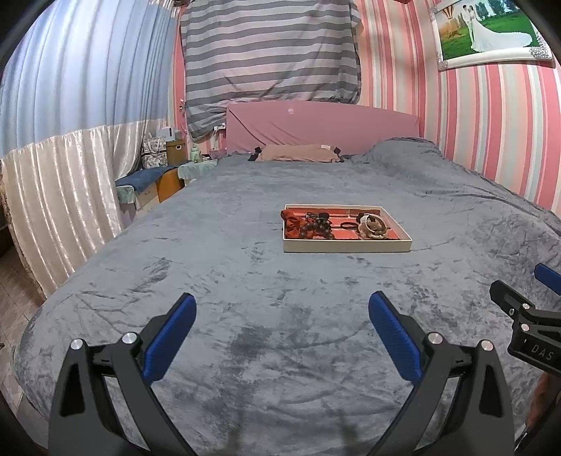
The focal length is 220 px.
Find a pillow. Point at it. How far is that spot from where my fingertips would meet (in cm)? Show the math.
Where the fingertips would meet: at (280, 286), depth ≈ 13.1 cm
Pillow: at (298, 152), depth ≈ 174.5 cm
Ahead = object depth − fingertip depth = 174.5 − 13.1 = 161.4 cm
Right of the fingertips ≈ 14.6 cm
Down from the fingertips ≈ -69.2 cm
Distance = √(ahead² + right² + down²) = √(161.4² + 14.6² + (-69.2)²) = 176.2 cm
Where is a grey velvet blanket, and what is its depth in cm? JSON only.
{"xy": [245, 315], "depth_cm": 32.6}
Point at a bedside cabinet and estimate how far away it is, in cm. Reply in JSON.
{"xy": [154, 182], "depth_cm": 171.4}
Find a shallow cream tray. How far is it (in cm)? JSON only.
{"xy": [346, 246], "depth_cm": 48.5}
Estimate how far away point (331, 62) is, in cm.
156.2
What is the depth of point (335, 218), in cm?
66.9
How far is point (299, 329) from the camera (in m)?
0.302
